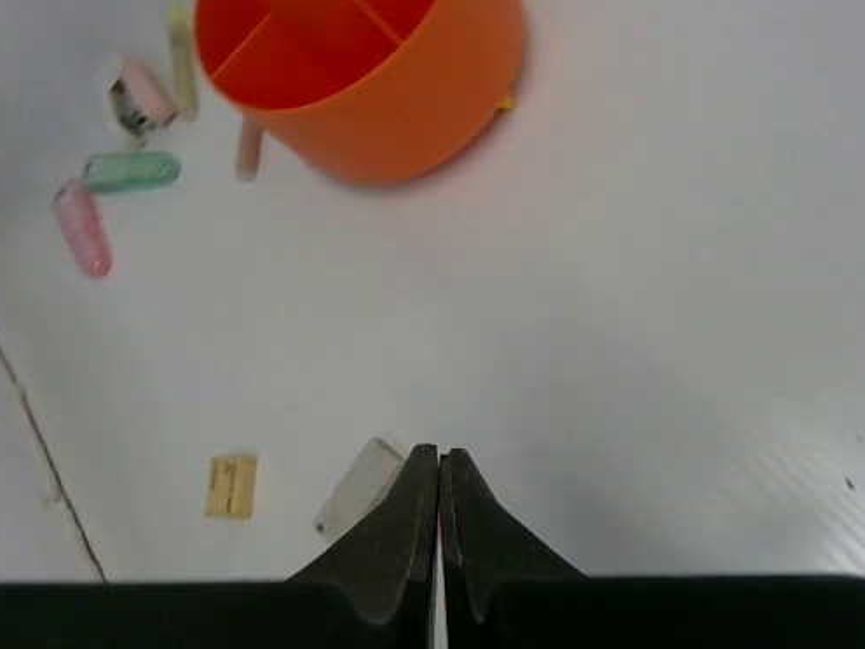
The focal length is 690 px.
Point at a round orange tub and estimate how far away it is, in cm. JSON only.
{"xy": [295, 49], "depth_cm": 32.3}
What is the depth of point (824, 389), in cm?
26.8
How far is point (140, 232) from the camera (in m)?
0.46
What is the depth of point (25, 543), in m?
0.43
